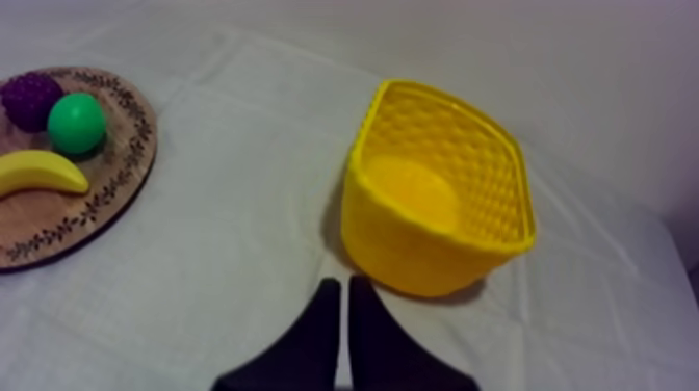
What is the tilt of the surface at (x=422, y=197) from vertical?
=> Approximately 88 degrees
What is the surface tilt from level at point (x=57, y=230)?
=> Approximately 7 degrees
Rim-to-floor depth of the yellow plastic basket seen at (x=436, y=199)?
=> Approximately 105 mm
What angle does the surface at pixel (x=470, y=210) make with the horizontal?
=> Approximately 68 degrees
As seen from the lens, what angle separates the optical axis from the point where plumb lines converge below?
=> Approximately 46 degrees
